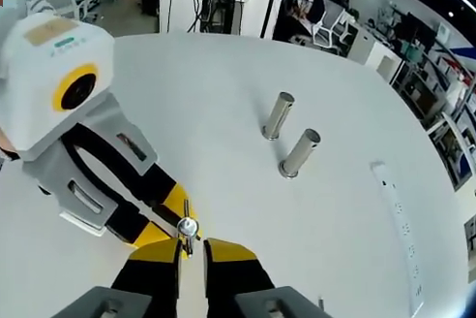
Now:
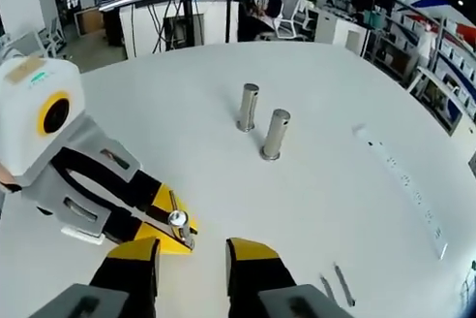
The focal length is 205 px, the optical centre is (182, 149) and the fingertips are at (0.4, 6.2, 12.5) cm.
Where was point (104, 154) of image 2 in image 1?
[120, 139]
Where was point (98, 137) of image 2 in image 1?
[117, 119]
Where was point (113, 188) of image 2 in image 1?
[124, 178]
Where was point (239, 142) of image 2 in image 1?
[260, 150]
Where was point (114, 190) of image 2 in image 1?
[125, 180]
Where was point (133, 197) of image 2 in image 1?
[143, 190]
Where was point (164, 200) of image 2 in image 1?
[177, 203]
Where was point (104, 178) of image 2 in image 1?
[117, 166]
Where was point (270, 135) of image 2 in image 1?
[295, 152]
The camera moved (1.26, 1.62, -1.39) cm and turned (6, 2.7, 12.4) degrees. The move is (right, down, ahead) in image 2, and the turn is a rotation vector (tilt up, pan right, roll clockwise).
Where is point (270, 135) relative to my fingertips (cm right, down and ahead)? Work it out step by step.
In image 1: (295, 152)
Lens distortion: significant, but it mostly cancels in the depth
Corrected for the turn = (295, 152) rotated by (-6, -2.7, -12.4) degrees = (283, 150)
Disparity in y = 150 − 135 = 15 px
Pixels from centre = 150 − 149 = 1 px
Depth = (focal length × move down − pixels from centre × move ahead) ÷ disparity = (205 × 1.62 − 1 × (-1.39)) ÷ 15 = (332.1 − (-1.39)) ÷ 15 = 333.49 ÷ 15 = 22.2 cm
Right of the camera ≈ 10.3 cm
Down from the camera ≈ -1.7 cm
From the fingertips = (right, down, depth) − fingertips = (10.3, -1.7, 22.2) − (0.4, 6.2, 12.5) = (9.9, -7.9, 9.7) cm
Would the fingertips close on that exact spot? no
